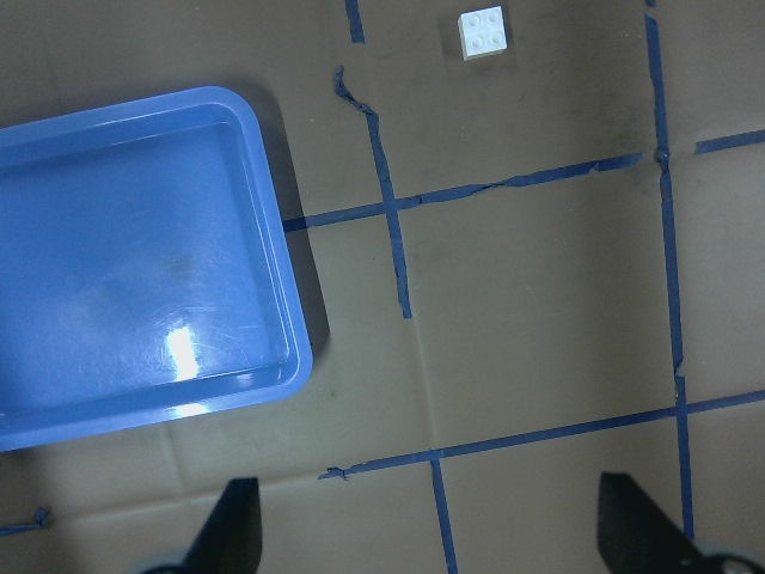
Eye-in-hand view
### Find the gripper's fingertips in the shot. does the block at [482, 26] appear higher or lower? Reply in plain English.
The block at [482, 26] is higher in the shot.

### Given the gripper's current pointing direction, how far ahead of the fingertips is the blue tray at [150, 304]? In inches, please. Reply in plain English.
The forward offset of the blue tray at [150, 304] from the gripper's fingertips along the tool axis is 13.3 inches.

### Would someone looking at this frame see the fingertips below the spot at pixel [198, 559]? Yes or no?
No.

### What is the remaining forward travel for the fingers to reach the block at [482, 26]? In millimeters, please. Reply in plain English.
Along the tool axis, the block at [482, 26] sits beyond the tool tip by 298 millimeters.

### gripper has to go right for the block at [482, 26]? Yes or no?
yes

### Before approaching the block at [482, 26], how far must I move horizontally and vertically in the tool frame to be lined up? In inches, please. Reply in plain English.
In the gripper's own frame, pointing the fingers straight at the block at [482, 26] calls for a shift of 2.5 inches to the right and 9.0 inches up.

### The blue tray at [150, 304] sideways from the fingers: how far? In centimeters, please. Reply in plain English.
The side-to-side move that centers the gripper on the blue tray at [150, 304] is 22.2 centimeters to the left.

